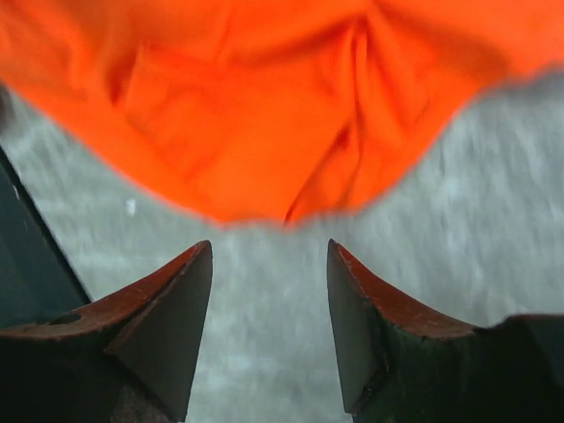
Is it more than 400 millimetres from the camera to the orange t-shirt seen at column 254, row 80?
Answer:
No
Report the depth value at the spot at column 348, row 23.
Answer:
About 22.0 centimetres.
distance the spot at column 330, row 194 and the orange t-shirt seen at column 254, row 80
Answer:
9.0 centimetres
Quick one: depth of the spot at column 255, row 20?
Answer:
22.5 centimetres from the camera.
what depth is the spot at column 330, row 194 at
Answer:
The depth is 25.6 centimetres.
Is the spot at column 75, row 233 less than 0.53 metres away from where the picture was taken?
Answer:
Yes
